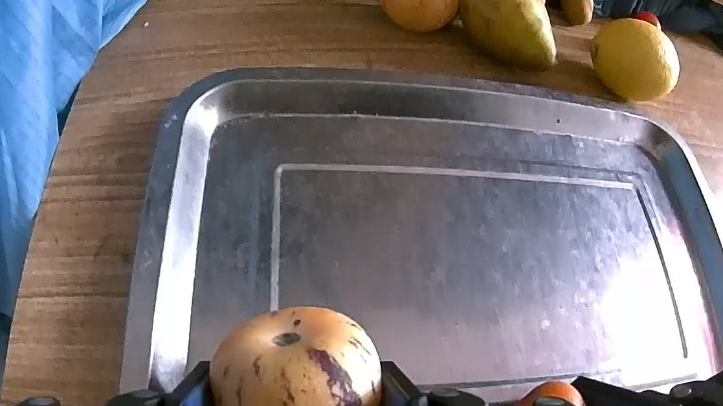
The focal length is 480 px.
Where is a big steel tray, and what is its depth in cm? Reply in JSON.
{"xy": [453, 229], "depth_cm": 20.7}
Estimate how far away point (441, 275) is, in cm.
19.7
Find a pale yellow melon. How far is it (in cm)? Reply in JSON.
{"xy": [296, 379], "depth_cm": 11.7}
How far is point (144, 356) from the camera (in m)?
0.166
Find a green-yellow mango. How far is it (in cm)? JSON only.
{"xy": [507, 19], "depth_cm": 22.6}
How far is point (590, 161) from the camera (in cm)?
22.7
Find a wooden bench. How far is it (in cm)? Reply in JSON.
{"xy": [110, 169], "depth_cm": 22.2}
